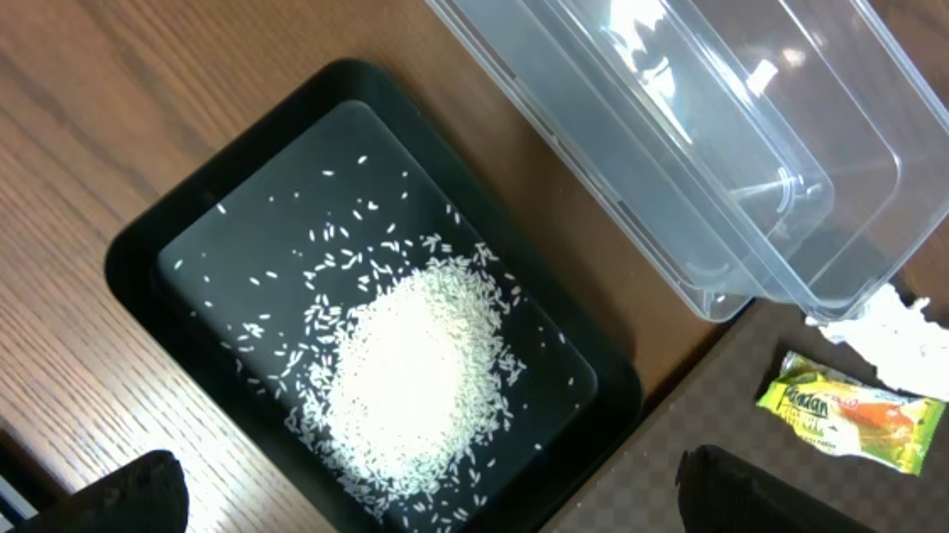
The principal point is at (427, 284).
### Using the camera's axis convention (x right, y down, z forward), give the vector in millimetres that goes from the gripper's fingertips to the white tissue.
344, 13, 287

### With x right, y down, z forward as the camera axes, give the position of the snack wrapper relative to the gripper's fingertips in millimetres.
301, 61, 283

